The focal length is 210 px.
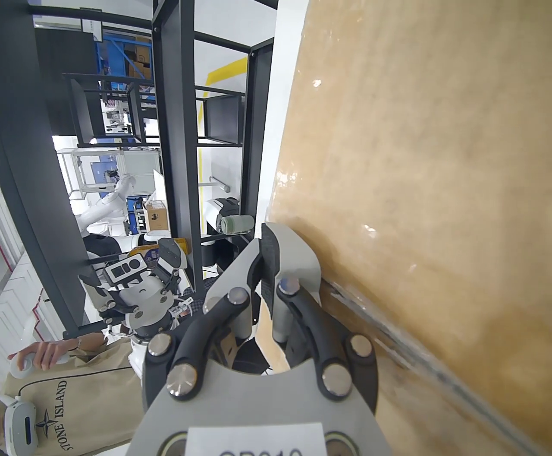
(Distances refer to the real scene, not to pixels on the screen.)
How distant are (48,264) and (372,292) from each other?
0.583 meters

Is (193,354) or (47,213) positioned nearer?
(193,354)

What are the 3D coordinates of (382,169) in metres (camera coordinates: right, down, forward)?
(0.041, -0.021, 0.076)

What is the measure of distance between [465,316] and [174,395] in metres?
0.088

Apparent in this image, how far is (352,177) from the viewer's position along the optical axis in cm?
8.7

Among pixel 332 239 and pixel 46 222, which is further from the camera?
pixel 46 222

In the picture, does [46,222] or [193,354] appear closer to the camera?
[193,354]

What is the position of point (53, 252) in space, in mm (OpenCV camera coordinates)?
(-469, 54, 424)

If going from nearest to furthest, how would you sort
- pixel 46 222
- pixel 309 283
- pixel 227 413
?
pixel 227 413
pixel 309 283
pixel 46 222

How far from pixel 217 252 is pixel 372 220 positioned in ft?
4.450

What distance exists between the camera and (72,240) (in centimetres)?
55.5

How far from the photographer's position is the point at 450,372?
0.221ft

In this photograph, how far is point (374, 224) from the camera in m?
0.082

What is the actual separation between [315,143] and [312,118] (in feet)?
0.041

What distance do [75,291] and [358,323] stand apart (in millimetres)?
688

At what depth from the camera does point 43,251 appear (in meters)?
0.385

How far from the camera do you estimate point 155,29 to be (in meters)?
0.493

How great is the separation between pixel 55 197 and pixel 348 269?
27.10 inches

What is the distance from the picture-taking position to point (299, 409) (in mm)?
52

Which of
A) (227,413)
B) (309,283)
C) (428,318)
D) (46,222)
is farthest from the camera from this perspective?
(46,222)

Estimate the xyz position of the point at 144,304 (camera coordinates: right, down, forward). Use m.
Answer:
(-0.181, 0.110, 0.293)

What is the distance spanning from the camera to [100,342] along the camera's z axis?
83.1 centimetres

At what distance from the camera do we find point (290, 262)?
9.5 centimetres
